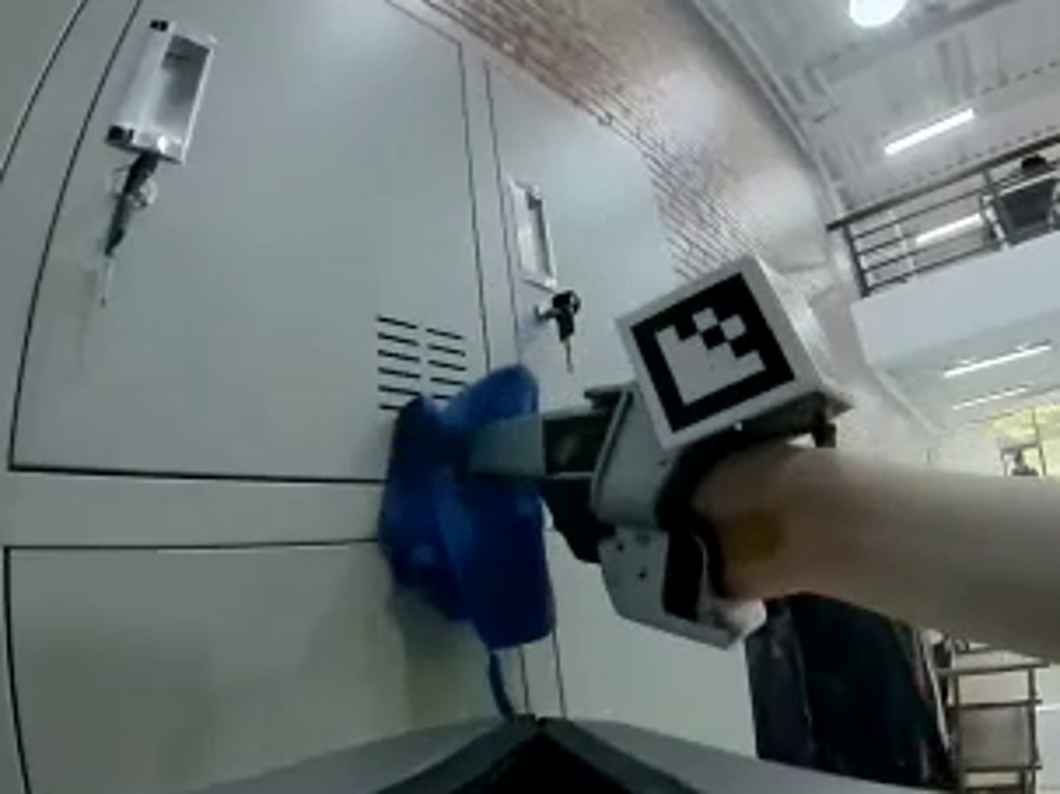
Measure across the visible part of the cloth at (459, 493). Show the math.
Physical size ≈ 13.0 cm
Endpoints: (453, 397), (469, 627)
Size in pixels = √((469 - 453)² + (627 - 397)²) = 231 px
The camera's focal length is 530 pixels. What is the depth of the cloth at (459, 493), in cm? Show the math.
Depth = focal length × physical size / size in pixels = 530 × 13.0 / 231 = 29.8 cm
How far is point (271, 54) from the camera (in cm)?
27.8
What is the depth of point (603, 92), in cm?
163.8
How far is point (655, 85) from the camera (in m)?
2.077
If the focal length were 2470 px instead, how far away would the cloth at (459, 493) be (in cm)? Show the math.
Depth = focal length × physical size / size in pixels = 2470 × 13.0 / 231 = 139.0 cm
